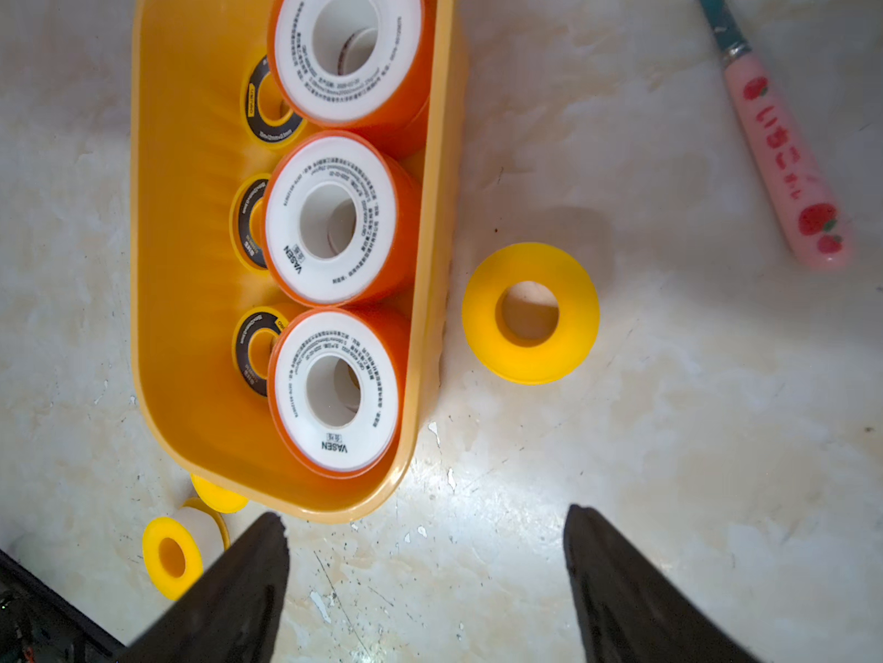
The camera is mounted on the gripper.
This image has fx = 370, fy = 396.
If the image were mirrored left-to-right, which side would the white-faced orange spool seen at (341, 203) be on relative to the pink handle, right or left?
(A) right
(B) left
=> (A) right
If the photo were mistakenly rotated 180 degrees and then flipped top-to-bottom, which side of centre would the pink handle be on, right or left?
(A) left
(B) right
=> (A) left
